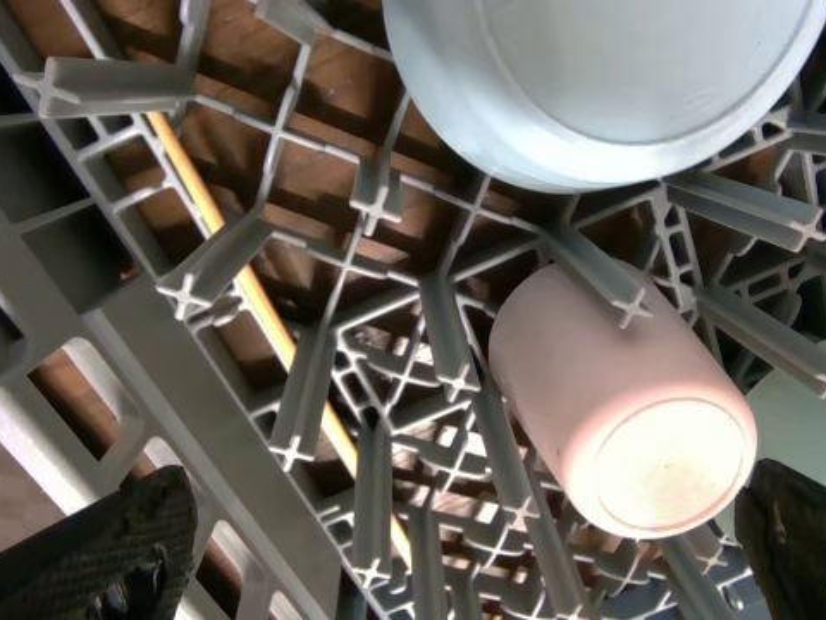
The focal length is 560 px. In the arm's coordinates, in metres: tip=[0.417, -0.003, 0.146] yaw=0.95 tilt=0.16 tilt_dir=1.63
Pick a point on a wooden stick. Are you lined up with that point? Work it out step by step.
Wooden stick: at (277, 334)
Where the gripper would land: (420, 304)
Error right in the picture: about -0.057 m
Error up in the picture: about -0.020 m
Picture right, in the arm's axes = (cos(yaw), sin(yaw)) = (cos(0.95), sin(0.95)) = (0.582, 0.813)
Picture up, in the arm's axes = (-sin(yaw), cos(yaw)) = (-0.813, 0.582)
Move = error right * picture right + error up * picture up = -0.057 * (0.582, 0.813) + (-0.020) * (-0.813, 0.582) = (-0.017, -0.058) m
Goal = tip + move = (0.417, -0.003) + (-0.017, -0.058) = (0.400, -0.061) m
Length of the move = sqrt((-0.017)^2 + (-0.058)^2) = 0.060 m
Lined up (within 0.02 m)? 0.060 >= 0.02, so no
